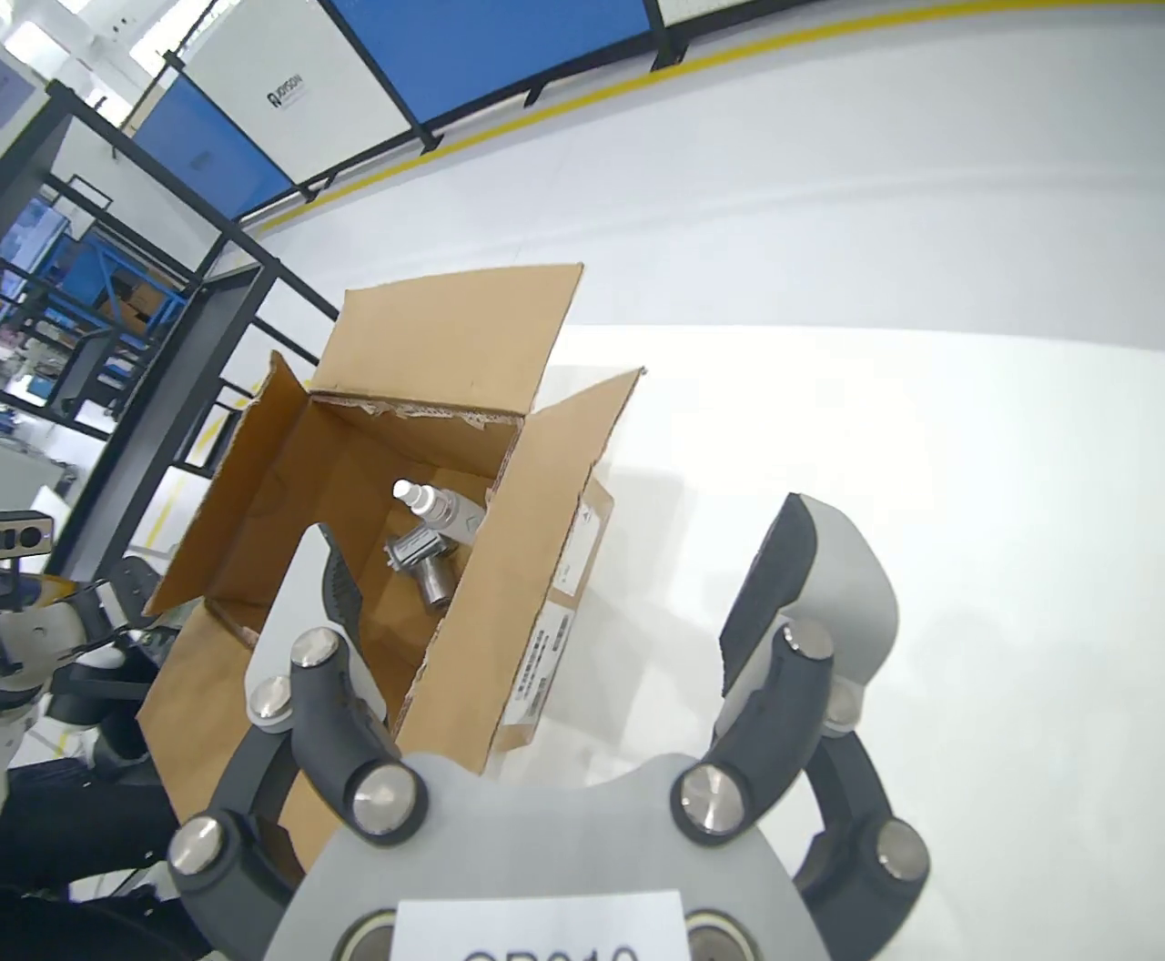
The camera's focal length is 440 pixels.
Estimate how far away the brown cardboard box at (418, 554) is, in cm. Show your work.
Physical size ≈ 33.3 cm
Edge pixels: (213, 483), (573, 609)
Apparent size = √((573 − 213)² + (609 − 483)²) = 381 px
Depth = focal length × physical size / apparent size = 440 × 33.3 / 381 = 38.5 cm
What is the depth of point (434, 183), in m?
2.333
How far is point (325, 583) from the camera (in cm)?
9.5
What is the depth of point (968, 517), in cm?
28.6
